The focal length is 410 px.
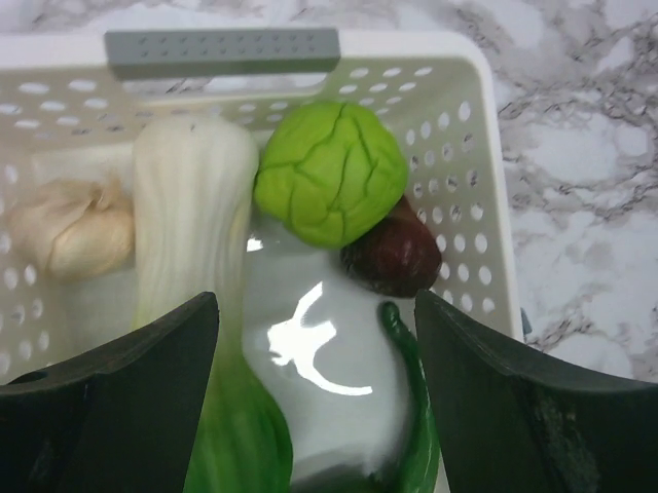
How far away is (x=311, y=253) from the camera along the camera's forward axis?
0.230m

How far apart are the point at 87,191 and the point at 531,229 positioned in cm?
26.2

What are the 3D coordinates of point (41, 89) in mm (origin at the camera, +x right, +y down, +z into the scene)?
(-99, -54, 136)

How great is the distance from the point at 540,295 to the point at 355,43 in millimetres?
217

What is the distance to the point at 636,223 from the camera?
0.991ft

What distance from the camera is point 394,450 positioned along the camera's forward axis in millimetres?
244

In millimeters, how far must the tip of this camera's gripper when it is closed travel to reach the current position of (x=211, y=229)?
53

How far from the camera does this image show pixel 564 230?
0.284 meters

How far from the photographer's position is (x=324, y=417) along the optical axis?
0.235 metres

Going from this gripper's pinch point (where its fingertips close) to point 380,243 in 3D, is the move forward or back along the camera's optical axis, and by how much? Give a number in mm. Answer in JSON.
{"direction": "forward", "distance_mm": 45}

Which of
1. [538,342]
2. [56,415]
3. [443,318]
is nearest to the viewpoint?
[56,415]

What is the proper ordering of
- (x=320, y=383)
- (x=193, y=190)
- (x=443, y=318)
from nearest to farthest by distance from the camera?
(x=443, y=318) < (x=193, y=190) < (x=320, y=383)

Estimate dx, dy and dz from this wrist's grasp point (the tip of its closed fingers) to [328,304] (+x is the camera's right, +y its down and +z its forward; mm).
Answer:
(4, 13, 86)

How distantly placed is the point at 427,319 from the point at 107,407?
9.1 cm

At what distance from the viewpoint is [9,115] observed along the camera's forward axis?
150mm

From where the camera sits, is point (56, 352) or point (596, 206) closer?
point (56, 352)

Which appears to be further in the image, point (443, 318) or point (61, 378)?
point (443, 318)

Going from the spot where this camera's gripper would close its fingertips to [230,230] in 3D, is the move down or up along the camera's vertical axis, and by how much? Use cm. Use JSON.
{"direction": "up", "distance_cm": 2.7}

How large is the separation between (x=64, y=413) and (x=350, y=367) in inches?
7.41

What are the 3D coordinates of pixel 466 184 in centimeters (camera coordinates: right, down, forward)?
(6.2, -3.0, 18.6)

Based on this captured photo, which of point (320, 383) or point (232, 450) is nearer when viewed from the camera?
point (232, 450)

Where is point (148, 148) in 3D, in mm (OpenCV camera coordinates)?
(-72, -40, 159)

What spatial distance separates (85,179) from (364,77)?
0.472ft

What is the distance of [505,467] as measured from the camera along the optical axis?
73mm

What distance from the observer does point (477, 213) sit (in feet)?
0.596

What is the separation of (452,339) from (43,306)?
0.609 feet

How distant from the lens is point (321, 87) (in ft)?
0.573
